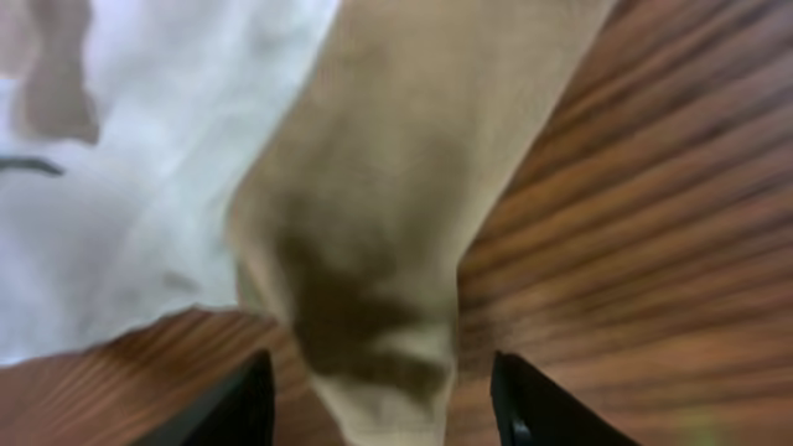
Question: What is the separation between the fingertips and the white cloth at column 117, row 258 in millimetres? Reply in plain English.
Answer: Measured from the fingertips, the white cloth at column 117, row 258 is 111 mm away.

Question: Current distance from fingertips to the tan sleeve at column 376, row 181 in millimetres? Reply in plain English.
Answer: Measured from the fingertips, the tan sleeve at column 376, row 181 is 44 mm away.

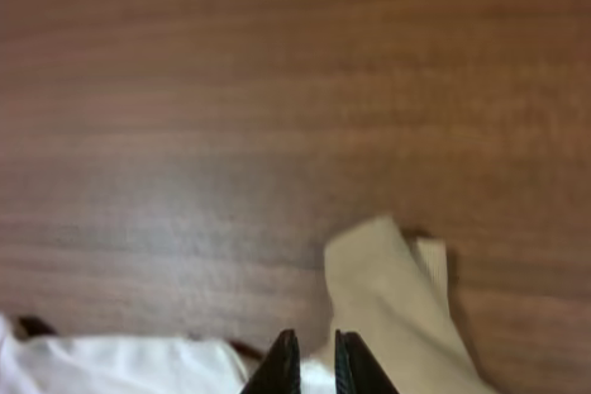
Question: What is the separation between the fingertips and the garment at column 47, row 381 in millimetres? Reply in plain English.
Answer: Measured from the fingertips, the garment at column 47, row 381 is 177 mm away.

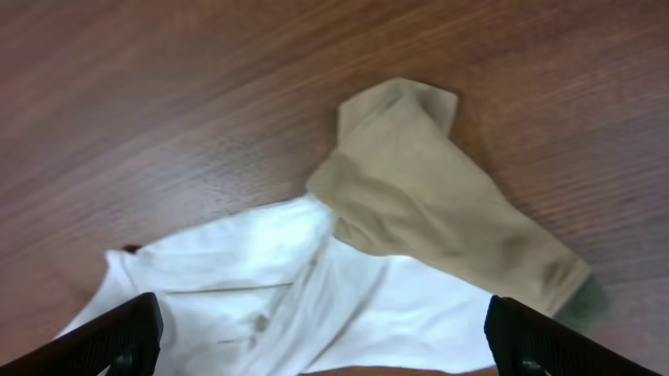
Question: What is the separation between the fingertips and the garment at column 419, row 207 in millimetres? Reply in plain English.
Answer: Measured from the fingertips, the garment at column 419, row 207 is 116 mm away.

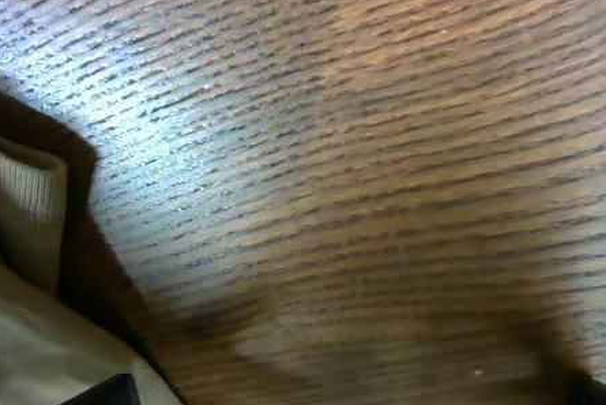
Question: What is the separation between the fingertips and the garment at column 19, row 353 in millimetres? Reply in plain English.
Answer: Measured from the fingertips, the garment at column 19, row 353 is 81 mm away.

